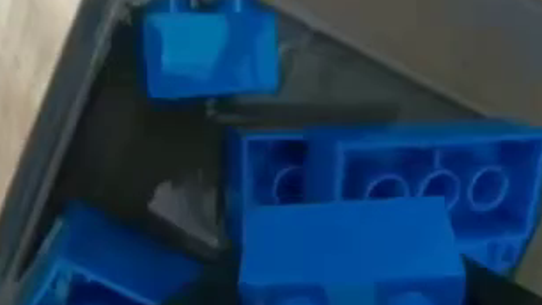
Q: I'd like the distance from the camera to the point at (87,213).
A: 0.157 m
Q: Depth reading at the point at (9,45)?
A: 0.153 m
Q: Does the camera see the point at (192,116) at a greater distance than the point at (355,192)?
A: yes
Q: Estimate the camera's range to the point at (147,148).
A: 0.169 m
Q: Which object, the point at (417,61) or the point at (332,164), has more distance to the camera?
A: the point at (417,61)
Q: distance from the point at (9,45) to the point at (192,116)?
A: 0.052 m
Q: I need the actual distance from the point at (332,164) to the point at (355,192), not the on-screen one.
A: 0.009 m
